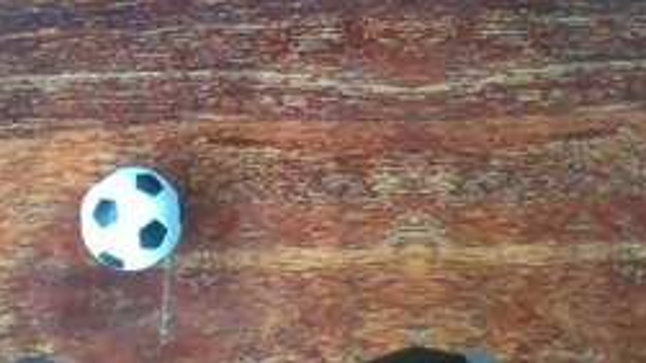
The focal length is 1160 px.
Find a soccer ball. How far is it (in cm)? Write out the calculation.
Location: (132, 207)
Edge pixels: (131, 168), (131, 269)
Apparent size = 269 - 168 = 101 px
Physical size: about 3.3 cm
Distance from the camera = focal length * physical size / apparent size = 1160 * 3.3 / 101 = 37.9 cm
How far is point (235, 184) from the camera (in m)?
0.423
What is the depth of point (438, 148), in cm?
42.4
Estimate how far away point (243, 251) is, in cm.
42.3
